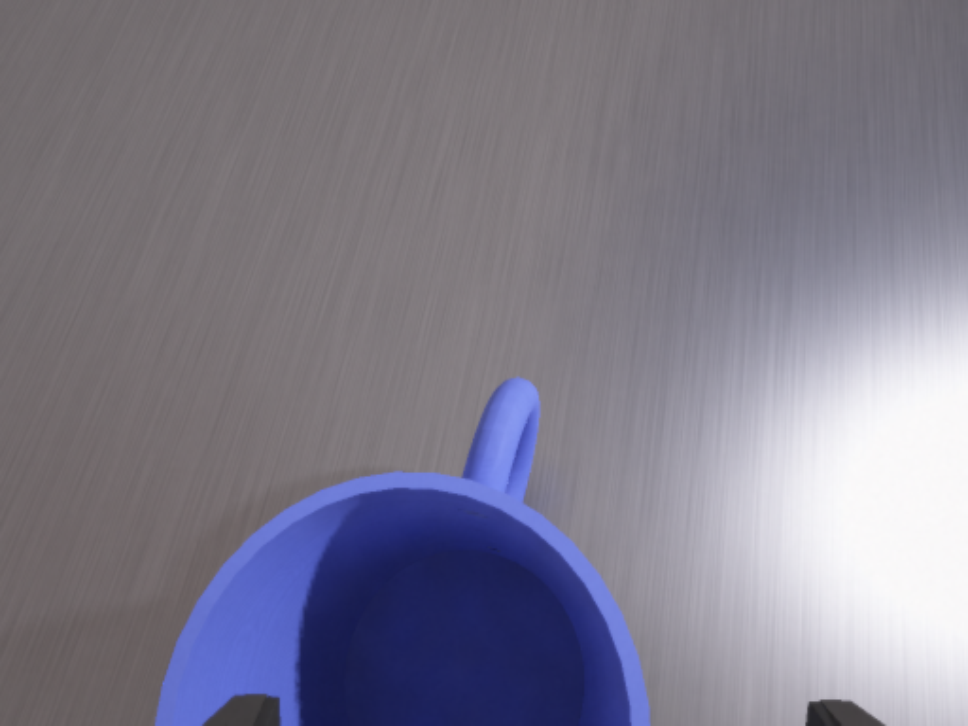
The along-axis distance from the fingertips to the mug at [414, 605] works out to 12.1 cm.
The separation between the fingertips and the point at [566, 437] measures 15.2 cm.
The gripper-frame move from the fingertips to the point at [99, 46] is 19.6 cm to the left, 15.9 cm up and 27.3 cm forward.
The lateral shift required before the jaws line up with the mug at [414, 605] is 3.0 cm to the left.
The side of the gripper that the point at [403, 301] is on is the left.
